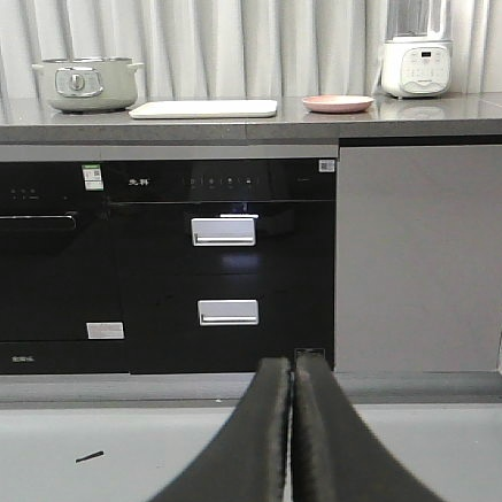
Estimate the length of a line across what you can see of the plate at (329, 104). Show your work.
Physical size ≈ 17.4 cm
Endpoints: (303, 104), (370, 104)
Size in the image = 370 - 303 = 67 px
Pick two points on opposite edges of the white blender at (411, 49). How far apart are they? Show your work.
Physical size ≈ 20.0 cm
Endpoints: (384, 49), (450, 49)
Size in the image = 450 - 384 = 66 px
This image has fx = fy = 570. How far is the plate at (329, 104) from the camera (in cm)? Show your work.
Distance from the camera = focal length * physical size / size in the image = 570 * 17.4 / 67 = 148.0 cm
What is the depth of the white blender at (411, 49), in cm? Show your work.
Distance from the camera = focal length * physical size / size in the image = 570 * 20.0 / 66 = 172.7 cm
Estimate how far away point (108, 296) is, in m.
1.549
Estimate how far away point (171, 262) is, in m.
1.516
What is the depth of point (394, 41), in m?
1.737
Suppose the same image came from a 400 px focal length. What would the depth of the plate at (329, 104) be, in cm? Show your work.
Distance from the camera = focal length * physical size / size in the image = 400 * 17.4 / 67 = 103.9 cm
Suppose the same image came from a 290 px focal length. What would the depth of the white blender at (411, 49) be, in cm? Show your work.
Distance from the camera = focal length * physical size / size in the image = 290 * 20.0 / 66 = 87.9 cm
